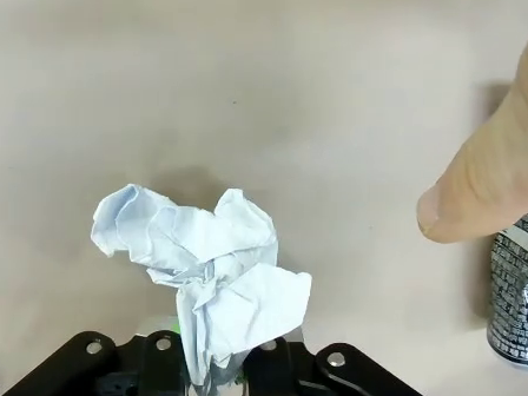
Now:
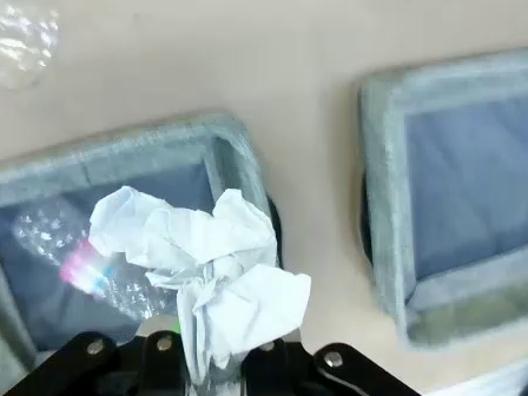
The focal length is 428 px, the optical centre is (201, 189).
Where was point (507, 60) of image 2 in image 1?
out of view
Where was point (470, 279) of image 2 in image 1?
out of view
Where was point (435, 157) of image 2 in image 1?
out of view
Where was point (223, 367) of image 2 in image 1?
moved
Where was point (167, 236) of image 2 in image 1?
moved
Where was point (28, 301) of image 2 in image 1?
out of view
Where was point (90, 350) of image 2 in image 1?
on the gripper
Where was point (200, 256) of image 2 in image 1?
moved
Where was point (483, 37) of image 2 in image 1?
out of view
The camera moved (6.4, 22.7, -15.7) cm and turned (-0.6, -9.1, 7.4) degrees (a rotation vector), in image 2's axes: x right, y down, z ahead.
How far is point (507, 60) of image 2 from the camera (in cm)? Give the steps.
Same point in image 1: out of view, so can't triangulate
Depth ~ 23.2 cm
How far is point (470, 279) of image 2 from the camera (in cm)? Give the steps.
Same point in image 1: out of view, so can't triangulate
Depth ~ 34.4 cm
